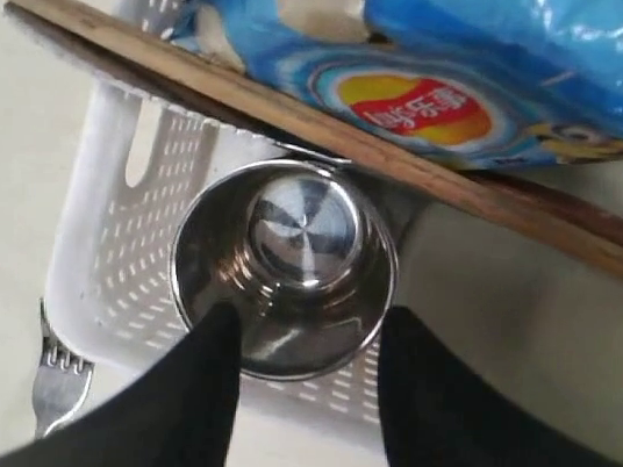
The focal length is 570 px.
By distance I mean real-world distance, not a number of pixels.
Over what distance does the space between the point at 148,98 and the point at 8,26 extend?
0.447 ft

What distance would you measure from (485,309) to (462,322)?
0.40 inches

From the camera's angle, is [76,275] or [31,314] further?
[31,314]

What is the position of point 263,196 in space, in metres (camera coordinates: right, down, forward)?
(-0.016, -0.012, 0.188)

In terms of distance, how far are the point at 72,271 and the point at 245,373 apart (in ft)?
0.19

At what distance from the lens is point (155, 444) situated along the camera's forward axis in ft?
0.22

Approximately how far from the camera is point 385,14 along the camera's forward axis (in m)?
0.09

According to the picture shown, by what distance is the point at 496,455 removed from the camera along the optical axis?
0.222ft

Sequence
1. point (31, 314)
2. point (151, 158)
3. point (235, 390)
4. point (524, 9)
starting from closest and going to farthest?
point (524, 9) → point (235, 390) → point (151, 158) → point (31, 314)

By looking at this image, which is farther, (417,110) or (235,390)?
(417,110)

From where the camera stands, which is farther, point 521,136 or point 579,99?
point 521,136

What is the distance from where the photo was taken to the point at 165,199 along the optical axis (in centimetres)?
21.7

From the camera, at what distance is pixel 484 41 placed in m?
0.10

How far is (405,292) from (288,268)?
0.06 m

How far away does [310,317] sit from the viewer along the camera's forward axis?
0.18 meters

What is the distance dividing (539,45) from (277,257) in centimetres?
11.7

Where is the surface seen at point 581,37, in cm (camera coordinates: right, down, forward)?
(4.5, -3.3, 9.6)

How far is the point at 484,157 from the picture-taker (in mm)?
161

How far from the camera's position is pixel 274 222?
0.19m

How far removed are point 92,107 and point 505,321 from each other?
16.8 cm

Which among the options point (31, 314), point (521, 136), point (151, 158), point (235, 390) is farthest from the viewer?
point (31, 314)

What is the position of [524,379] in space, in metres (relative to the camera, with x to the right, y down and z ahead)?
(0.082, 0.056, 0.228)

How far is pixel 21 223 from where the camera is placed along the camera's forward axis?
25.7cm
